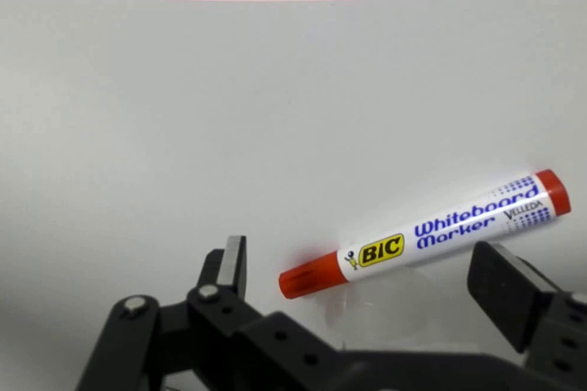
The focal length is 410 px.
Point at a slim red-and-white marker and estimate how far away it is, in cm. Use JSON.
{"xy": [444, 237], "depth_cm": 18.4}
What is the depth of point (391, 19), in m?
0.149
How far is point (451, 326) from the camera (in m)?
0.246
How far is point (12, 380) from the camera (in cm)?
35.2
